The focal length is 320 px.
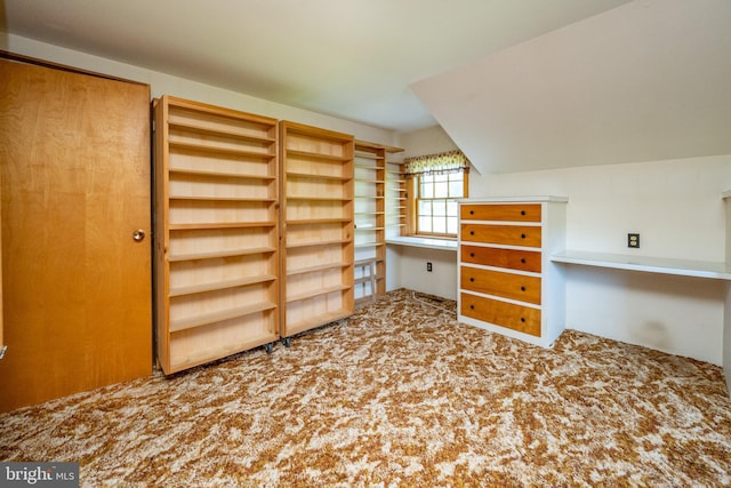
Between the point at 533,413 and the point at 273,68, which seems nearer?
the point at 533,413

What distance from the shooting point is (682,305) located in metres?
2.61

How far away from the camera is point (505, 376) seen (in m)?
2.33

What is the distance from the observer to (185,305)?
2555 millimetres

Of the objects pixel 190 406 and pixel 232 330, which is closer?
pixel 190 406

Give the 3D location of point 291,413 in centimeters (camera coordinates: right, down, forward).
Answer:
(-44, 101, 194)

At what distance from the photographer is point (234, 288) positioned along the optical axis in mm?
2795

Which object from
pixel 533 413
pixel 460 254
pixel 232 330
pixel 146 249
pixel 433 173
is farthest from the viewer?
pixel 433 173

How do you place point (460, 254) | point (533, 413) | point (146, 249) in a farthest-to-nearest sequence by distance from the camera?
point (460, 254) > point (146, 249) > point (533, 413)

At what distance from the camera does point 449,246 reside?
369 cm

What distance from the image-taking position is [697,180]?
2498 mm

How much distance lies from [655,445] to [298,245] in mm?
2676

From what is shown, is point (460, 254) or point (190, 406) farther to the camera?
point (460, 254)

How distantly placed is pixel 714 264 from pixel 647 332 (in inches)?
28.9

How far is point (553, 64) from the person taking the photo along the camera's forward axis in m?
2.24

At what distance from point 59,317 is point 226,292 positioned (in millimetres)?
1032

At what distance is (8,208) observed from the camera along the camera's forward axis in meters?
1.89

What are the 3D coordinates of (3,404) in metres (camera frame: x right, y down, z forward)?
(-2.16, 0.96, 1.94)

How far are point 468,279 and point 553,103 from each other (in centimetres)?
171

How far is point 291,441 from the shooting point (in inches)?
66.9

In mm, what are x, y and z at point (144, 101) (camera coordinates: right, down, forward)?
(-1534, -991, 2248)

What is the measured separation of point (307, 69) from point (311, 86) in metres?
0.35

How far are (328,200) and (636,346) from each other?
10.1 feet
